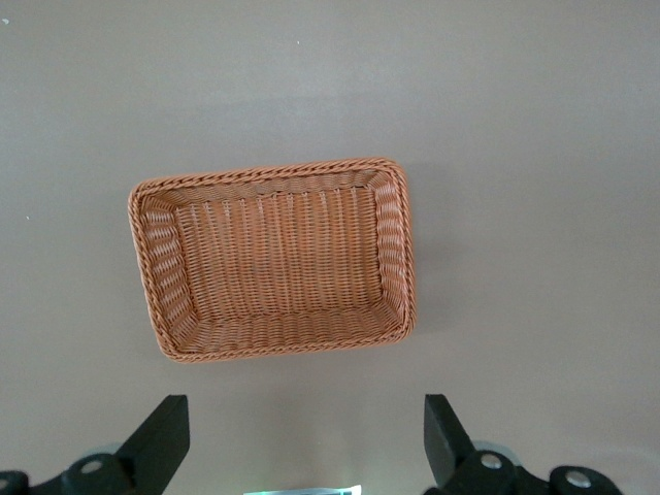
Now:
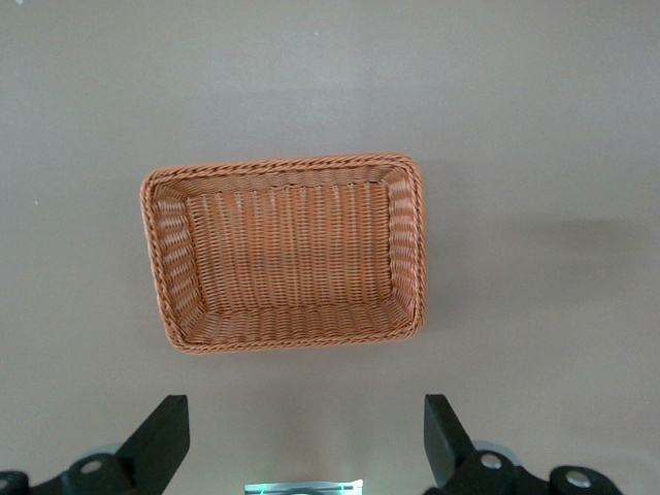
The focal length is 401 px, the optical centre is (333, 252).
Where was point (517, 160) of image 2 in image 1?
[502, 160]
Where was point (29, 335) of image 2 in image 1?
[24, 349]
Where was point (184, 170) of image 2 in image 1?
[170, 181]
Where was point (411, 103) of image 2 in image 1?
[395, 107]
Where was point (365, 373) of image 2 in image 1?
[359, 378]
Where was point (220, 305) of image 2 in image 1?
[212, 314]
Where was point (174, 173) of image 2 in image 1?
[161, 184]
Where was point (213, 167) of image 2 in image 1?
[199, 177]
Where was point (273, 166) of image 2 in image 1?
[259, 174]
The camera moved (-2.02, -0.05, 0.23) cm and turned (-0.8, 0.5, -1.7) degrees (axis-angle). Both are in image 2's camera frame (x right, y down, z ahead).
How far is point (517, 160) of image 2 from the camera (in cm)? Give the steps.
Match in image 1: (502, 160)
Lens distortion: small
Without the rotation = (502, 160) rotated by (0.8, -0.5, 1.7) degrees = (501, 159)
Shift in x = 501 - 517 = -16 px
Pixels from centre = 501 - 333 = 168 px
Depth = (focal length × move right - pixels from centre × move ahead) / shift = (401 × (-2.02) - 168 × 0.23) / (-16) = (-810.02 - 38.64) / (-16) = -848.66 / (-16) = 53.0 cm
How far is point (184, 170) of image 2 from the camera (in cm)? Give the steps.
Match in image 1: (170, 181)
Lens distortion: small
Without the rotation = (170, 181) rotated by (0.8, -0.5, 1.7) degrees = (168, 170)
Shift in x = 168 - 184 = -16 px
Pixels from centre = 168 - 333 = -165 px
Depth = (focal length × move right - pixels from centre × move ahead) / shift = (401 × (-2.02) - (-165) × 0.23) / (-16) = (-810.02 - (-37.95)) / (-16) = -772.07 / (-16) = 48.3 cm
